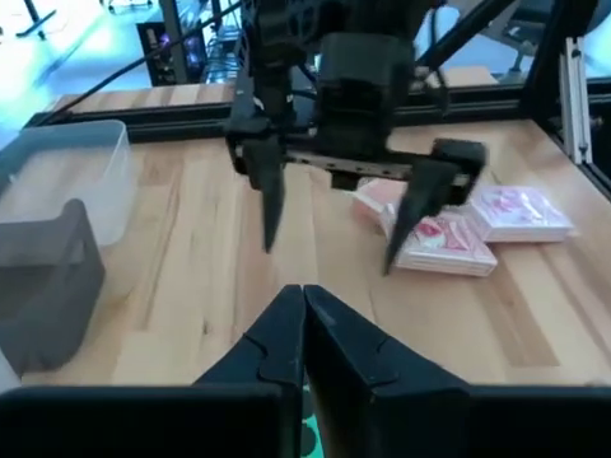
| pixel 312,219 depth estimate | 455 mm |
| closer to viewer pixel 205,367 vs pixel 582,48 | Pixel 205,367 |
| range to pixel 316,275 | 398 mm |
